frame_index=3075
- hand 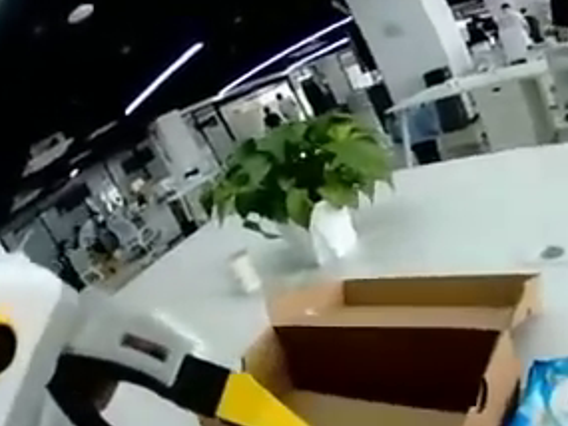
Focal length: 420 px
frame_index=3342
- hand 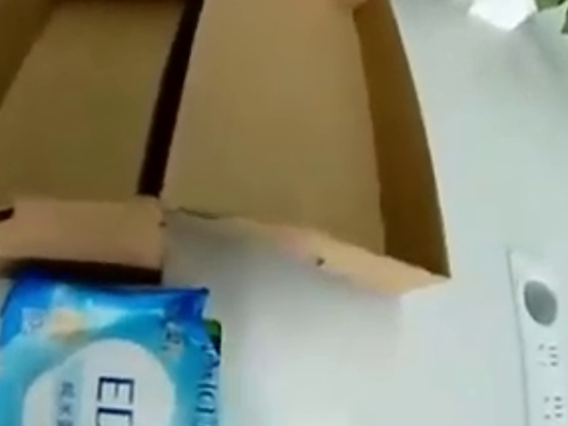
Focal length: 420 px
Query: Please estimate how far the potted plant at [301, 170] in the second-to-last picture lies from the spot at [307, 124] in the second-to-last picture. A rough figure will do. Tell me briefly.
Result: Close to 10 centimeters.
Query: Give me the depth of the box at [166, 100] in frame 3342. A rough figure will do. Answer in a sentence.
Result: It's about 29 centimeters away.
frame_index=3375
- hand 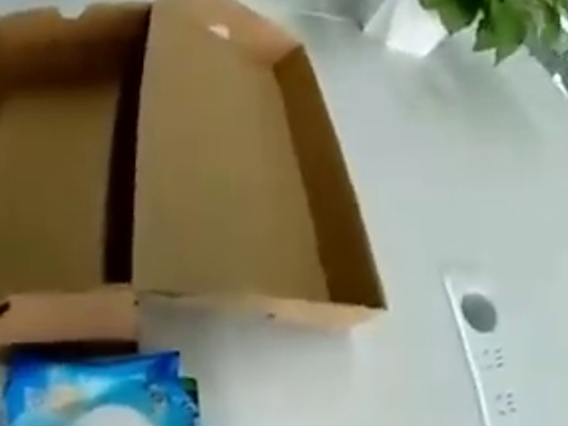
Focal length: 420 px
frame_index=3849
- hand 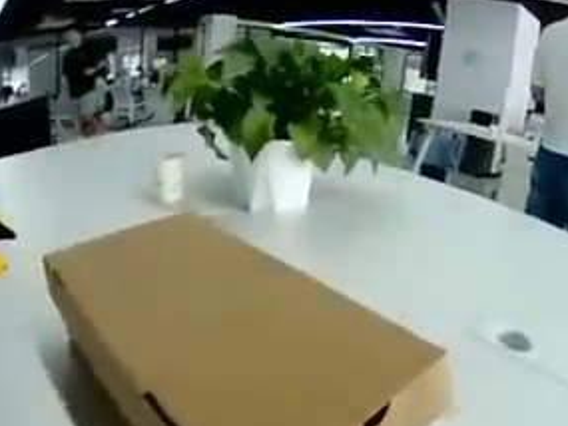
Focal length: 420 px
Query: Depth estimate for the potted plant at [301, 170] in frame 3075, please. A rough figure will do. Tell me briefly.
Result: Roughly 78 centimeters.
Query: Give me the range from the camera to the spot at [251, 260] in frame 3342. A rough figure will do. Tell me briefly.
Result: Roughly 25 centimeters.
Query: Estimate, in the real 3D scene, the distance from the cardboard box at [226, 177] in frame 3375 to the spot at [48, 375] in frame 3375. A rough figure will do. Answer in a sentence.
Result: They're about 16 centimeters apart.
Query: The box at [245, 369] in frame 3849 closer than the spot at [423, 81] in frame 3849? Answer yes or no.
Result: Yes.
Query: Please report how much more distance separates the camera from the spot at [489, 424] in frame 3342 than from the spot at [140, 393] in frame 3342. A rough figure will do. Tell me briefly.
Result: About 6 centimeters further away.
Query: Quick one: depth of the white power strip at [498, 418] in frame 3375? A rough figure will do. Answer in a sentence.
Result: It's 28 centimeters away.
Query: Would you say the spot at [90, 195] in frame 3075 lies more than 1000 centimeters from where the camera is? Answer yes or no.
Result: No.
